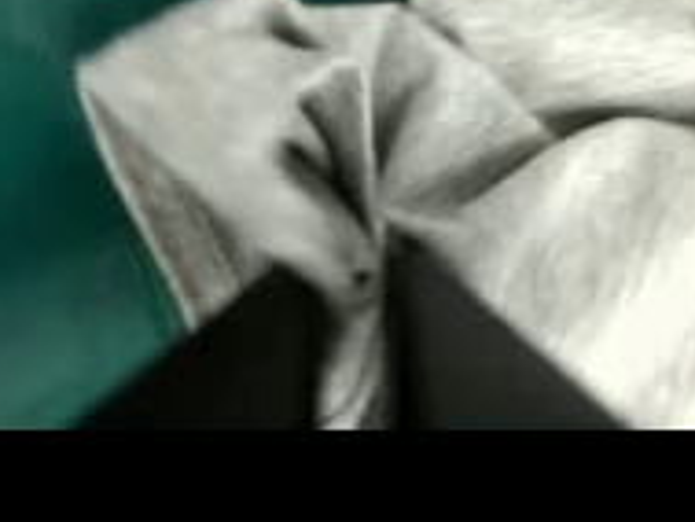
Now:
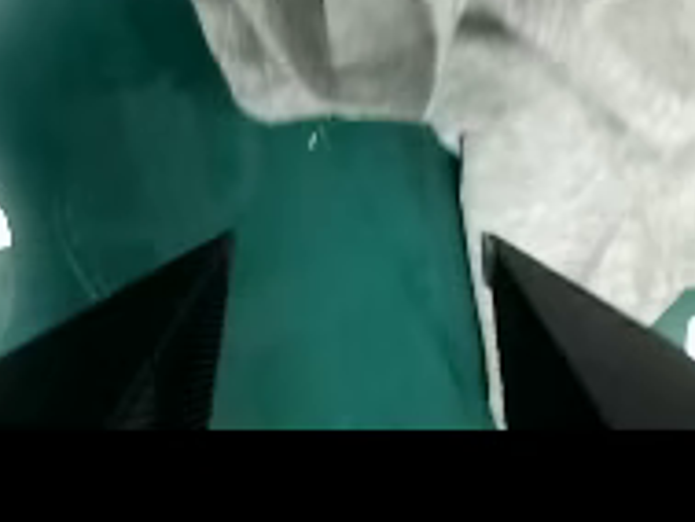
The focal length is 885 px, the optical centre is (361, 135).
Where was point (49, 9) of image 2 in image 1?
out of view
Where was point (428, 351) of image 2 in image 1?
out of view
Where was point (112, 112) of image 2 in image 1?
out of view
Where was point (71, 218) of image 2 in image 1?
out of view
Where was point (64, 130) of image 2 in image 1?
out of view
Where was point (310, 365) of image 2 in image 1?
out of view
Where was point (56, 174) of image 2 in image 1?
out of view
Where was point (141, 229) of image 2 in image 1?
out of view
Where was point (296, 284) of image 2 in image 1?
out of view
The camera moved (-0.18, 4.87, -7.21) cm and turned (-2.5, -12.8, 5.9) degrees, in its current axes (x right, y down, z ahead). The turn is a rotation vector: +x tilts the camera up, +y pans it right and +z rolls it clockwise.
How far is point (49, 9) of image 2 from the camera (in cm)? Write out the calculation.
Match in image 1: out of view, so can't triangulate
Depth by eye ≈ 20.4 cm
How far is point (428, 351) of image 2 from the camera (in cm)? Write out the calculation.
Match in image 1: out of view, so can't triangulate
Depth by eye ≈ 26.9 cm
